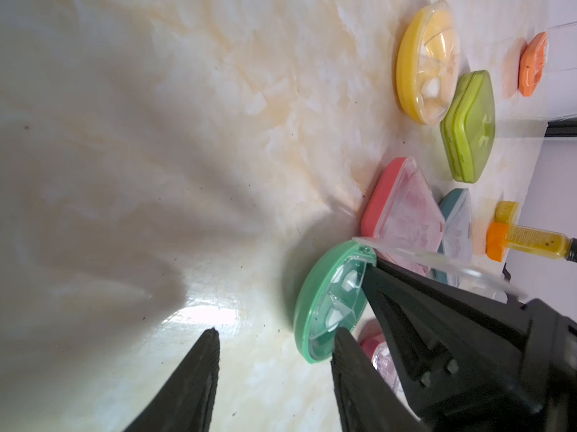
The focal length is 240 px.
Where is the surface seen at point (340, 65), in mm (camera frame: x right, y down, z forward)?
(29, -79, 136)

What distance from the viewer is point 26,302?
0.069m

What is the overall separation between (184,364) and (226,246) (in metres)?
0.048

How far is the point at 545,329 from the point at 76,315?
207 mm

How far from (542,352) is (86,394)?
19.4cm

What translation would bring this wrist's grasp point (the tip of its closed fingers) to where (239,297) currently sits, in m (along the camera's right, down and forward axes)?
(-0.018, -0.010, 0.026)

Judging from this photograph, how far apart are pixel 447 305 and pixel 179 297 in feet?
0.472

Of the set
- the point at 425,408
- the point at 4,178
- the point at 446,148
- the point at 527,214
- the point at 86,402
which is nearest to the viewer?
the point at 4,178

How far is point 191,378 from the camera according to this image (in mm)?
68

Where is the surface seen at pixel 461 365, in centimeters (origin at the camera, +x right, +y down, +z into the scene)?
(8.1, 6.6, 12.2)

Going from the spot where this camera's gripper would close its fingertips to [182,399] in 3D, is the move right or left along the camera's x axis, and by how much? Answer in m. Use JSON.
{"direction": "left", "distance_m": 0.021}

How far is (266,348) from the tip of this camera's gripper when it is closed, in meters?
0.051

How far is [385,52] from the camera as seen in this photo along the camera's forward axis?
160mm

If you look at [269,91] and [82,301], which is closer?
[82,301]

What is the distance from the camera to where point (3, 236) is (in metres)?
0.064

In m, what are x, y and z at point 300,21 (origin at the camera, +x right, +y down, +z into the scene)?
(0.005, -0.087, 0.114)

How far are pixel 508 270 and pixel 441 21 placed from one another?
2.645 ft

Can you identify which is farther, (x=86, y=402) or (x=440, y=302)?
(x=440, y=302)

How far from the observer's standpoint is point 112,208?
79 millimetres

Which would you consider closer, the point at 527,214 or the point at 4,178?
the point at 4,178

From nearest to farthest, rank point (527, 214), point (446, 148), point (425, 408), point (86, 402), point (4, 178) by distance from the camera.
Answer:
1. point (4, 178)
2. point (86, 402)
3. point (425, 408)
4. point (446, 148)
5. point (527, 214)

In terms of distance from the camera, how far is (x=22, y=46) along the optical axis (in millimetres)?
59

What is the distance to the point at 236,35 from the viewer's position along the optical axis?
9.5 centimetres

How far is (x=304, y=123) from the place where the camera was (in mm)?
127

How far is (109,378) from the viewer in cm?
8.9

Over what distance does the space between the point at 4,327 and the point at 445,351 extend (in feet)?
0.614

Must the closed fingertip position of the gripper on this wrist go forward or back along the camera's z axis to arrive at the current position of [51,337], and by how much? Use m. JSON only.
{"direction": "back", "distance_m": 0.021}
